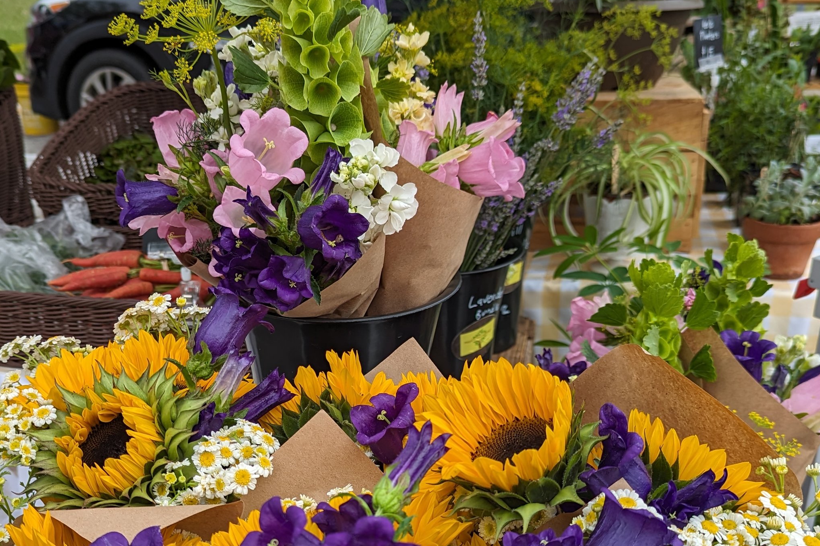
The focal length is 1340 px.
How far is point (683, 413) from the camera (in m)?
1.108
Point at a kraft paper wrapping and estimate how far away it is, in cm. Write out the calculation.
Position in the image: (669, 404)
Edge pixels: (589, 367), (798, 479)
Size in the image = sqrt((798 - 589)**2 + (479 - 367)**2) = 237 px
Actual size ~ 19.6 cm
Depth = focal length * actual size / size in the image = 1340 * 19.6 / 237 = 110.8 cm
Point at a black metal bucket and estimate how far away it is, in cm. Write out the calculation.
Position in the image: (343, 336)
Edge pixels: (252, 352), (456, 293)
Size in the image = sqrt((456 - 252)**2 + (352 - 293)**2) = 212 px
Actual size ~ 20.8 cm
Depth = focal length * actual size / size in the image = 1340 * 20.8 / 212 = 131.5 cm
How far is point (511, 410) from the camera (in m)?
1.092
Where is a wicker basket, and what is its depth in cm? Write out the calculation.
Position in the image: (89, 144)
Edge pixels: (45, 213), (147, 83)
Size in the image = sqrt((147 - 45)**2 + (213 - 83)**2) = 165 px
Actual size ~ 29.3 cm
Depth = focal length * actual size / size in the image = 1340 * 29.3 / 165 = 238.0 cm
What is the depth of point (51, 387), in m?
1.134
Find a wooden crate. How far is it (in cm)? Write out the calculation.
Position in the image: (675, 125)
Edge pixels: (653, 86), (690, 246)
Size in the image = sqrt((690 - 653)**2 + (246 - 86)**2) = 164 px
Actual size ~ 25.5 cm
Depth = focal length * actual size / size in the image = 1340 * 25.5 / 164 = 208.4 cm
